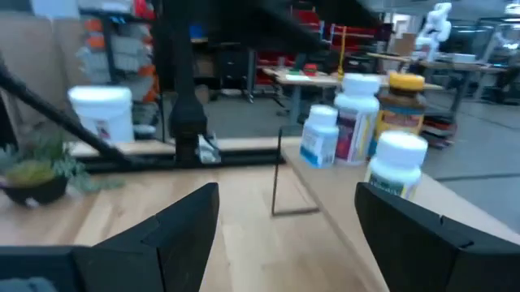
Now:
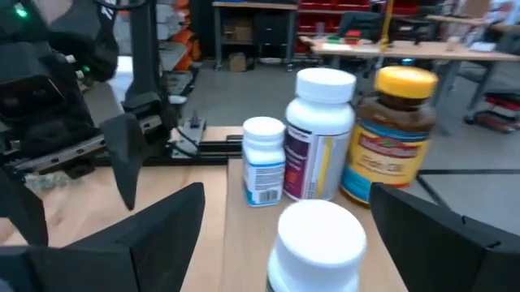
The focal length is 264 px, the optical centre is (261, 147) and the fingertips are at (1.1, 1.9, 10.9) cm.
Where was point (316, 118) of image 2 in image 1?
[360, 103]
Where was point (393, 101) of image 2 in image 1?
[402, 92]
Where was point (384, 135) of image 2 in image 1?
[399, 113]
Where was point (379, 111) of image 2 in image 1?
[394, 99]
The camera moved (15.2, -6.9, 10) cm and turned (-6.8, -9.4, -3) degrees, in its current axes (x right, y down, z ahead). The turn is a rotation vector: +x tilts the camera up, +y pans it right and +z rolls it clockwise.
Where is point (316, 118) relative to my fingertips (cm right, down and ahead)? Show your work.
In image 1: (360, 103)
Lens distortion: small
Corrected for the turn = (360, 103) rotated by (6.8, 9.4, 3) degrees = (420, 72)
Disparity in x = 420 - 316 = 104 px
Pixels from centre = 420 - 261 = 159 px
Depth = (focal length × move right - pixels from centre × move ahead) / disparity = (264 × 15.2 - 159 × 10) / 104 = (4012.8 - 1590) / 104 = 2422.8 / 104 = 23.3 cm
Right of the camera = (x - centre x) × depth / focal length = (316 - 261) × 23.3 / 264 = 4.9 cm
Down from the camera = (y - centre y) × depth / focal length = (118 - 147) × 23.3 / 264 = -2.6 cm
Offset = (right, down, depth) - fingertips = (4.9, -2.6, 23.3) - (1.1, 1.9, 10.9) = (3.8, -4.5, 12.4) cm
Would the fingertips close on that exact spot? no
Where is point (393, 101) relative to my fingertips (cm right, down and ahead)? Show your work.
In image 1: (402, 92)
Lens distortion: small
Corrected for the turn = (402, 92) rotated by (6.8, 9.4, 3) degrees = (474, 60)
Disparity in x = 474 - 393 = 81 px
Pixels from centre = 474 - 261 = 213 px
Depth = (focal length × move right - pixels from centre × move ahead) / disparity = (264 × 15.2 - 213 × 10) / 81 = (4012.8 - 2130) / 81 = 1882.8 / 81 = 23.2 cm
Right of the camera = (x - centre x) × depth / focal length = (393 - 261) × 23.2 / 264 = 11.6 cm
Down from the camera = (y - centre y) × depth / focal length = (101 - 147) × 23.2 / 264 = -4.0 cm
Offset = (right, down, depth) - fingertips = (11.6, -4.0, 23.2) - (1.1, 1.9, 10.9) = (10.5, -5.9, 12.3) cm
Would the fingertips close on that exact spot? no
